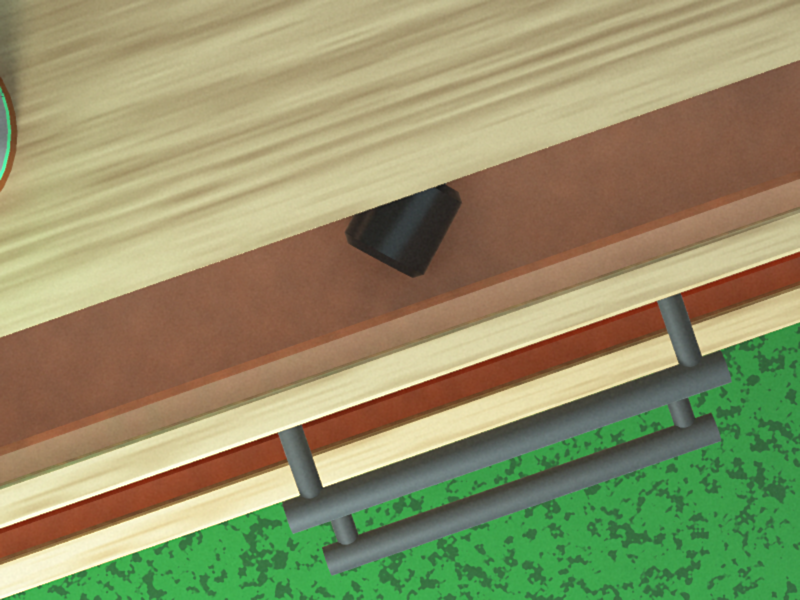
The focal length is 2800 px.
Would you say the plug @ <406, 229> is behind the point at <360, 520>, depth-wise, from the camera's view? nope
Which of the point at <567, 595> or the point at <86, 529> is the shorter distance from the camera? the point at <86, 529>
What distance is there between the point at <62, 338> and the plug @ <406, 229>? about 13 centimetres
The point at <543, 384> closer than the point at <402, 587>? yep
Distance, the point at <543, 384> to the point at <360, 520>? about 24 centimetres
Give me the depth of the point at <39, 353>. about 95 centimetres
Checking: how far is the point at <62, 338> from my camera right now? about 95 centimetres
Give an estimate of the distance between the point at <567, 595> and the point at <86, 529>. about 28 centimetres
